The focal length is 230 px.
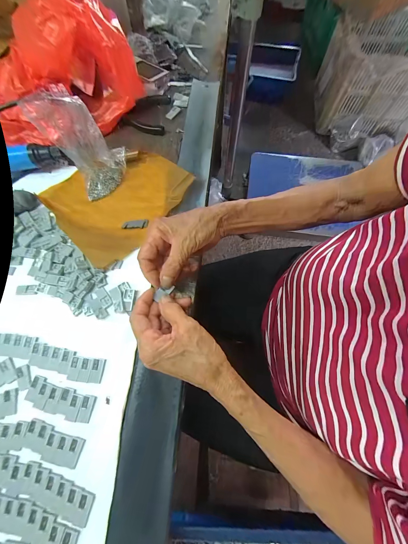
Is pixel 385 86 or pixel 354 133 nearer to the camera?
pixel 385 86

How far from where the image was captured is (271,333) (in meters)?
0.332

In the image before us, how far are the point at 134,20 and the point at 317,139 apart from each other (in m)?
1.195

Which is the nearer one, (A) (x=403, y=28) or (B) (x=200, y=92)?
(B) (x=200, y=92)

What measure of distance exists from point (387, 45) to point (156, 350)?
198.9 cm

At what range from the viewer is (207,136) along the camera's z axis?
0.421 metres

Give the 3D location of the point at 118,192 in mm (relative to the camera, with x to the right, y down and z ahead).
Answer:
(-139, -128, 376)

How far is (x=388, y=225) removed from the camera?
0.700ft

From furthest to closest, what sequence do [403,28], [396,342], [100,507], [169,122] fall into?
[403,28] → [169,122] → [100,507] → [396,342]

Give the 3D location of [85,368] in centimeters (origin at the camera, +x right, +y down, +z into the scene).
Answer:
(-14.3, 11.7, 28.2)

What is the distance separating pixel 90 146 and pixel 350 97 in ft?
4.264

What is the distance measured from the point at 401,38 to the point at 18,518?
218.2 centimetres

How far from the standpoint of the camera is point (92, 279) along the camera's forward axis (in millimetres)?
308

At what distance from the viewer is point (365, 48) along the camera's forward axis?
50.63 inches

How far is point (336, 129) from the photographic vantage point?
122.8cm

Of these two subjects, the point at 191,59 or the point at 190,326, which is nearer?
the point at 190,326

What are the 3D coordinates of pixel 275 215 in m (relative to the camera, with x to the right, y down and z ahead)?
(0.094, -0.075, 0.306)

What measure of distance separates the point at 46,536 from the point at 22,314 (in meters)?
0.234

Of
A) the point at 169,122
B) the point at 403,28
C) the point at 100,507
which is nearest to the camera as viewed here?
the point at 100,507

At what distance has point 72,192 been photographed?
37.2cm

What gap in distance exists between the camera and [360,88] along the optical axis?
105.5cm

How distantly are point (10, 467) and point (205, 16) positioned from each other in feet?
2.967

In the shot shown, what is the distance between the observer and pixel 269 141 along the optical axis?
1287mm
